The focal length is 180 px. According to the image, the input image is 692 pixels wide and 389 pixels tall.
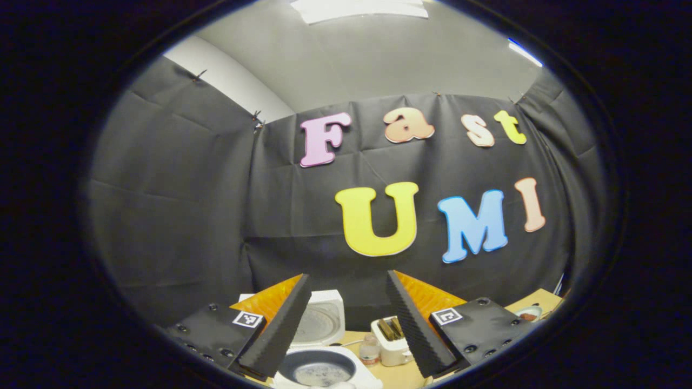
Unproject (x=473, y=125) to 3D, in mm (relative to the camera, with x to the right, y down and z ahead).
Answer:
(725, -462, 704)

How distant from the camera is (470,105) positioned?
2.376 feet

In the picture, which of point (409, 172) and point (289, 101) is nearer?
point (409, 172)

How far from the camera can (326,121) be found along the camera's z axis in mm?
921

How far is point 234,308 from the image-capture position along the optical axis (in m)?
0.071

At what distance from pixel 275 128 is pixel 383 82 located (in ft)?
5.351

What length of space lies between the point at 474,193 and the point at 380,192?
453mm

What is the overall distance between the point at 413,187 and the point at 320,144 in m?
0.547

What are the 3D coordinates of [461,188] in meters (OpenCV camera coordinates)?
(0.523, -0.040, 0.657)

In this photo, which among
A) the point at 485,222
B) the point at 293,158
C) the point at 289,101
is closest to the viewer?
the point at 485,222

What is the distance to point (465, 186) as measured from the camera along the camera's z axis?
65.5 centimetres

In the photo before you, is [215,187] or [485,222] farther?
[215,187]

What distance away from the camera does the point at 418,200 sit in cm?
70.7

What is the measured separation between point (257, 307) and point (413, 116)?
1.032 meters

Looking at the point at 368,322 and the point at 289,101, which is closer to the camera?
the point at 368,322

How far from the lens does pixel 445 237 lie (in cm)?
62.5

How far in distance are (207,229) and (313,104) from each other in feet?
7.715

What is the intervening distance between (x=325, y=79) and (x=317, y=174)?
1799mm

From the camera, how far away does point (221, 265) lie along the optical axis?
592 millimetres

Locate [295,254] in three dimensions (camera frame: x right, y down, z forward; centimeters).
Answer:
(-23.9, 30.7, 74.5)

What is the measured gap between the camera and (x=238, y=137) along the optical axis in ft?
2.842

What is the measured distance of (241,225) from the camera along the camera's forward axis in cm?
79.1

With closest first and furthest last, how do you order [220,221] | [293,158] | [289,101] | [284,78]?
[220,221], [293,158], [284,78], [289,101]
